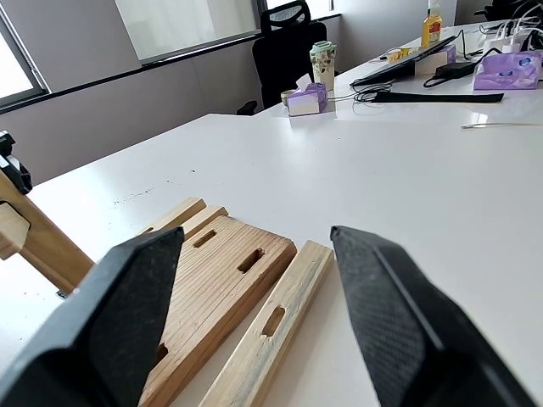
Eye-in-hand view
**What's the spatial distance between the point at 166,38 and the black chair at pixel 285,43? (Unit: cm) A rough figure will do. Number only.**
66

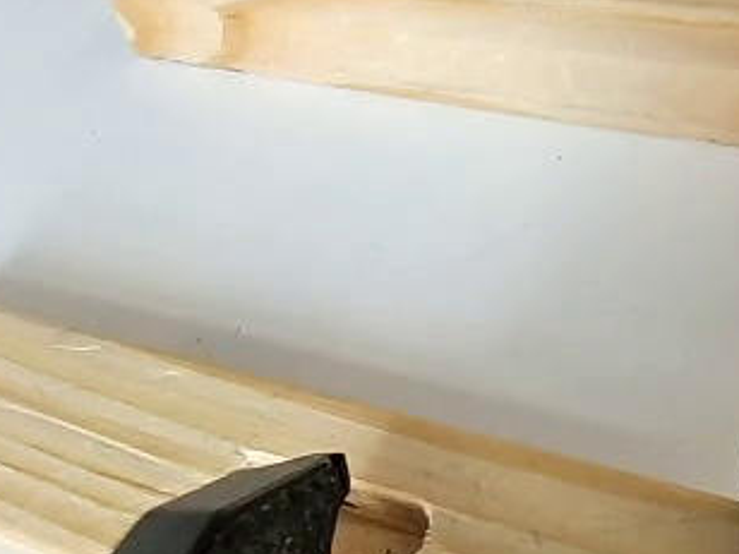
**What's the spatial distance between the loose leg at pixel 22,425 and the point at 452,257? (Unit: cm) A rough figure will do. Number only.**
9

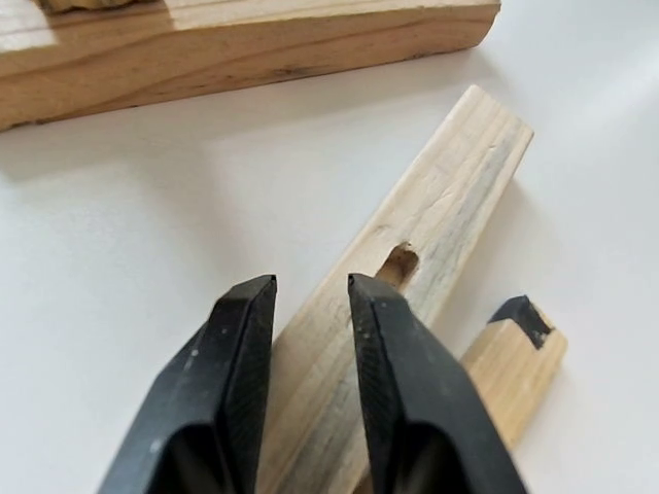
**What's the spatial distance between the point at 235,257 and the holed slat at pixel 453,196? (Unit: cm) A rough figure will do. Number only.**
9

